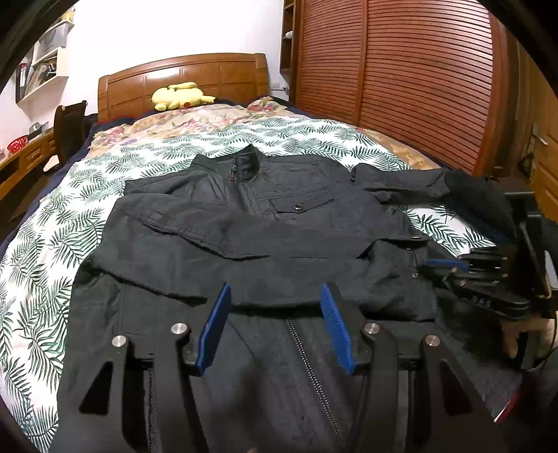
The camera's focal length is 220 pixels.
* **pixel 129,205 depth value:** 30.3 cm
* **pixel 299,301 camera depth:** 19.0 cm
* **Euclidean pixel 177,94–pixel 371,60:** 124.9 cm
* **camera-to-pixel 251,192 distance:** 40.0 cm
